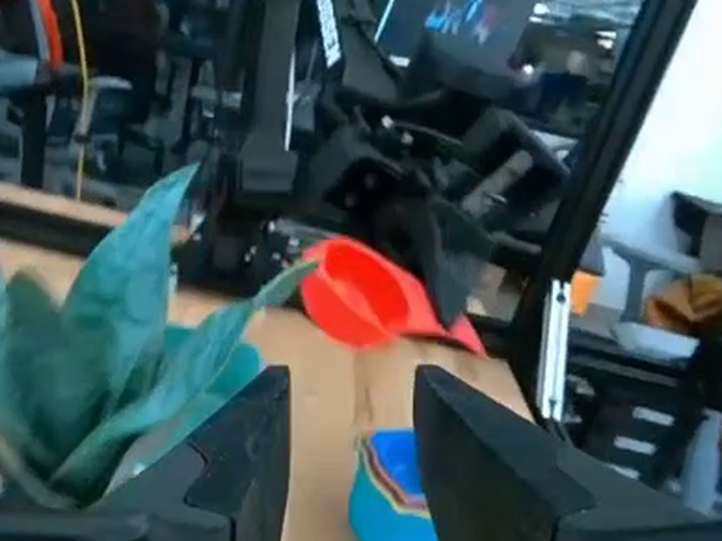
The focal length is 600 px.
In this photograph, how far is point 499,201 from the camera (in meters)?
0.397

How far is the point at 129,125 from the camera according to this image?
3287 mm

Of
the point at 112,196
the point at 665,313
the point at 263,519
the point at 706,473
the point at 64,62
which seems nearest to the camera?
the point at 263,519

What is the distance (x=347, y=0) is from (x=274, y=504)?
0.553 m

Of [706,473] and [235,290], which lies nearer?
[235,290]

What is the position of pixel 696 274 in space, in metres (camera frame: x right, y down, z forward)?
(0.806, 0.010, 1.550)

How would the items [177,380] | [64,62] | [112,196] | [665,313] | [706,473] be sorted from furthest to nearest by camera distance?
[112,196], [64,62], [665,313], [706,473], [177,380]

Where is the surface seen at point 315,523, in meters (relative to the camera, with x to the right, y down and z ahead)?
(-0.033, 0.176, 0.414)

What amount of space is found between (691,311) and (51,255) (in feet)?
4.472

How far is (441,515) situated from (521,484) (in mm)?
29

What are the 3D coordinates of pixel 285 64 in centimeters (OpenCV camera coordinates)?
(-7.7, -20.7, 60.3)

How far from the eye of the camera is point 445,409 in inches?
3.49

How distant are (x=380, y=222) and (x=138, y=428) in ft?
0.781

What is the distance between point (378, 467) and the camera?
15.46 inches

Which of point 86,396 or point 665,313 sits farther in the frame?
point 665,313

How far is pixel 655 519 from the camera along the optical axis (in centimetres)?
5.8

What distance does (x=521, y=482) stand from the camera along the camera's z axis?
0.067m

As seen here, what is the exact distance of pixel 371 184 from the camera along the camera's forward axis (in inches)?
16.07

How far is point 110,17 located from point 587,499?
3141mm

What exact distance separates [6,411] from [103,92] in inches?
110.71

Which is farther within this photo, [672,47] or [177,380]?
[672,47]

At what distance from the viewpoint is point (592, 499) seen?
63mm

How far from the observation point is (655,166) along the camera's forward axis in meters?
3.196
